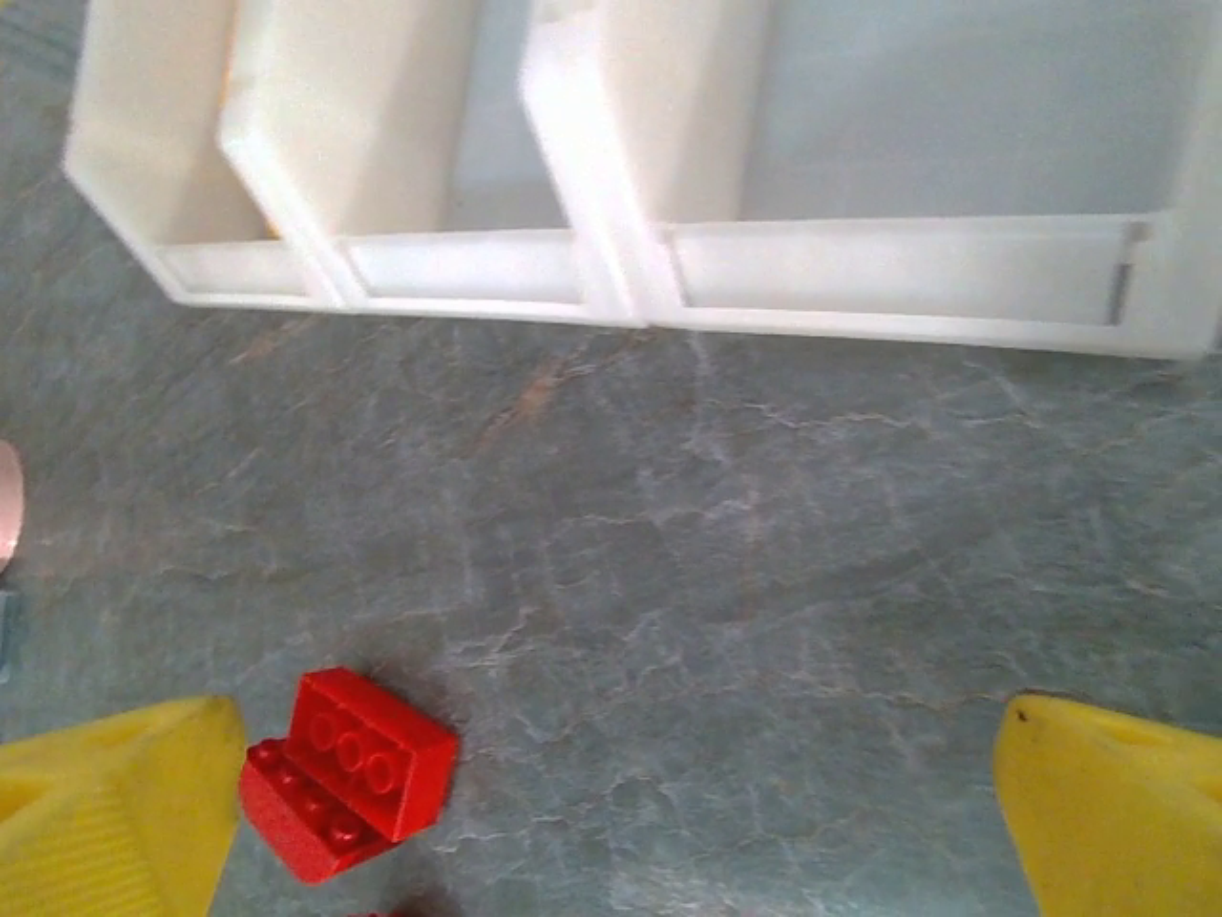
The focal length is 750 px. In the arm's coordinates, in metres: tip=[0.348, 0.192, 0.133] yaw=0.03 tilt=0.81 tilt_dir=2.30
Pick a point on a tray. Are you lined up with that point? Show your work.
Tray: pixel (860, 277)
Where the gripper would land if lowered vertically: (874, 641)
Gap right in the image ≈ 0.012 m
Gap up in the image ≈ 0.081 m
Image right, in the arm's axes = (cos(yaw), sin(yaw)) = (cos(0.03), sin(0.03)) = (1.000, 0.030)
Image up, in the arm's axes = (-sin(yaw), cos(yaw)) = (-0.030, 1.000)
Move = gap right × image right + gap up × image up = 0.012 × (1.000, 0.030) + 0.081 × (-0.030, 1.000) = (0.010, 0.081) m
New position = tip + move = (0.348, 0.192) + (0.010, 0.081) = (0.358, 0.273) m
Length of the move = √(0.010² + 0.081²) = 0.082 m
Lined up (within 0.02 m)? 0.082 ≥ 0.02, so no
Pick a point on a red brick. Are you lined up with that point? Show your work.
Red brick: pixel (348, 770)
Where the gripper would land if lowered vertically: (874, 641)
Gap right in the image ≈ -0.173 m
Gap up in the image ≈ -0.052 m
Image right, in the arm's axes = (cos(yaw), sin(yaw)) = (cos(0.03), sin(0.03)) = (1.000, 0.030)
Image up, in the arm's axes = (-sin(yaw), cos(yaw)) = (-0.030, 1.000)
Move = gap right × image right + gap up × image up = -0.173 × (1.000, 0.030) + (-0.052) × (-0.030, 1.000) = (-0.171, -0.057) m
New position = tip + move = (0.348, 0.192) + (-0.171, -0.057) = (0.177, 0.135) m
Length of the move = √((-0.171)² + (-0.057)²) = 0.180 m
Lined up (within 0.02 m)? 0.180 ≥ 0.02, so no
